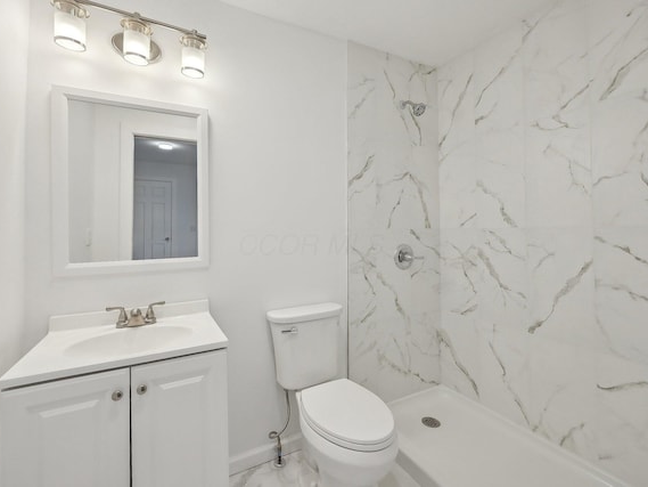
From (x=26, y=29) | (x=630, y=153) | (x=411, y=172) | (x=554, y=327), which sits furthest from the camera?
(x=411, y=172)

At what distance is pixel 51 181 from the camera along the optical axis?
1.18m

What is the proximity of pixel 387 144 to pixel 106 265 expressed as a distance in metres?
1.70

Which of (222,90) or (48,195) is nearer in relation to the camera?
(48,195)

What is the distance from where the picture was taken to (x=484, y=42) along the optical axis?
6.24ft

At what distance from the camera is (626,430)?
1.35 meters

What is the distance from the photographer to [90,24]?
4.04 feet

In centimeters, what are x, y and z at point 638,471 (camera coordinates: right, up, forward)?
(131, -95, 131)

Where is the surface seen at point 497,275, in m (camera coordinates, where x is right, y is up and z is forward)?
(1.03, -0.19, 1.85)

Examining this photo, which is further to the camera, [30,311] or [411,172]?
[411,172]

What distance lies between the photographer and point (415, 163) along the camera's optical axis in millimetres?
2092

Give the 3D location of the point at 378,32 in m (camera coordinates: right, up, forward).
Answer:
(0.32, 1.24, 1.78)

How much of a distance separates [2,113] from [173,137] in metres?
0.57

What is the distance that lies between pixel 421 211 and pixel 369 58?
1.04 meters

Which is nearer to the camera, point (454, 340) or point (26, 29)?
point (26, 29)

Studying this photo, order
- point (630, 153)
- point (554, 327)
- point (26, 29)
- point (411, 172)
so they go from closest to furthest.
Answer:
point (26, 29) → point (630, 153) → point (554, 327) → point (411, 172)

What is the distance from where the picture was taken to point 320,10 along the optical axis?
1583 millimetres

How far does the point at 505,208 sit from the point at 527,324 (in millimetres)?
663

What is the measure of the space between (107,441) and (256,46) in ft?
6.00

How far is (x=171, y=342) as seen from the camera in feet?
3.91

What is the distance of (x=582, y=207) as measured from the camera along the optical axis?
1.49 m

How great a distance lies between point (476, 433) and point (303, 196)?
1.69 m

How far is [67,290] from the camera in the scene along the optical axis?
120cm
